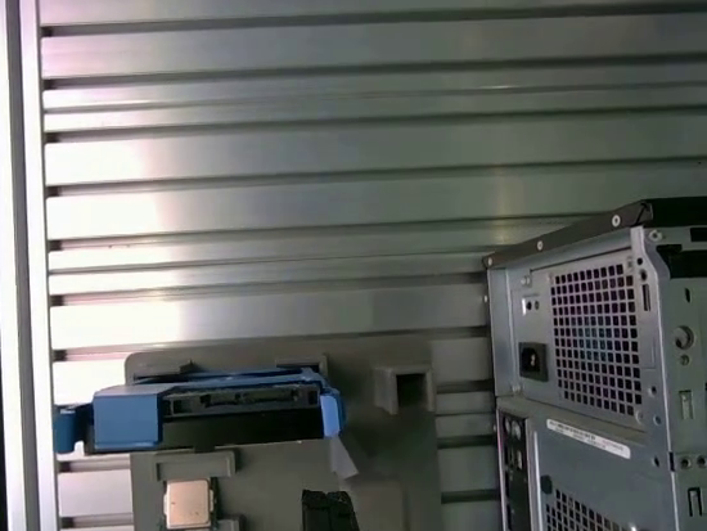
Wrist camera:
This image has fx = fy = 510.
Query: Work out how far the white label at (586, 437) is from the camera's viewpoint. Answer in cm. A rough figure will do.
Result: 25 centimetres
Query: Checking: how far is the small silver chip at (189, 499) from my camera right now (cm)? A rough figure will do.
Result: 35 centimetres
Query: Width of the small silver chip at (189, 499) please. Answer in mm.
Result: 33 millimetres
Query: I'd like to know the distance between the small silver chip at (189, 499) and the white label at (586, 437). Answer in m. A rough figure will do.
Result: 0.25 metres
